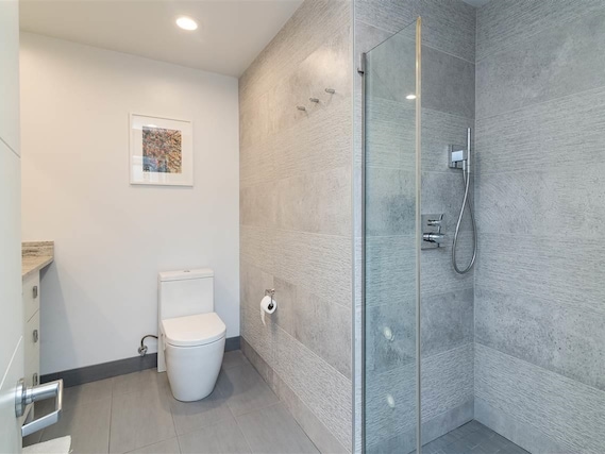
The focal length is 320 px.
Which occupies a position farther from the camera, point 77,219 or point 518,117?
point 77,219

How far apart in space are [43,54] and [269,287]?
229 centimetres

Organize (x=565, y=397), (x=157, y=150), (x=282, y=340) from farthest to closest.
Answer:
(x=157, y=150), (x=282, y=340), (x=565, y=397)

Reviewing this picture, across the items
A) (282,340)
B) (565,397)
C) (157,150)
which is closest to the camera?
(565,397)

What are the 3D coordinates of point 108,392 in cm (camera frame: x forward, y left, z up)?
(231, 137, -118)

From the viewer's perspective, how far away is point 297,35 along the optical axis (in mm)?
1942

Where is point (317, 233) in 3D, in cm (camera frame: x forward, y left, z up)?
(177, -8, -4)

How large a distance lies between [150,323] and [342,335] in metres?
1.84

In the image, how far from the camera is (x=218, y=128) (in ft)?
9.46

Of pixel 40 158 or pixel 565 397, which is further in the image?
pixel 40 158

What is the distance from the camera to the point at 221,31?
2.19 meters

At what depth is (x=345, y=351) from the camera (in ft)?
5.06

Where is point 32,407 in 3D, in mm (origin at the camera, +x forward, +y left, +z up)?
(1751, 1444, -968)

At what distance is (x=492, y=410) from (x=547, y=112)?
5.62 feet

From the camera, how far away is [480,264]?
1960 millimetres

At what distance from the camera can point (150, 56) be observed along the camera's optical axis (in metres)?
2.57

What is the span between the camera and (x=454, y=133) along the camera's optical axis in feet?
6.14

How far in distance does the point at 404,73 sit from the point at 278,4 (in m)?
1.05

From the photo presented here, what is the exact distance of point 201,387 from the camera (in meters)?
2.15

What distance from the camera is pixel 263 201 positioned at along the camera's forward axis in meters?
2.47

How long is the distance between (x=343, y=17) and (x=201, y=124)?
1.68 metres

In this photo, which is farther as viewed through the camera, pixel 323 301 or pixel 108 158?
pixel 108 158

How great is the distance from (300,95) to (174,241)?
5.34 ft
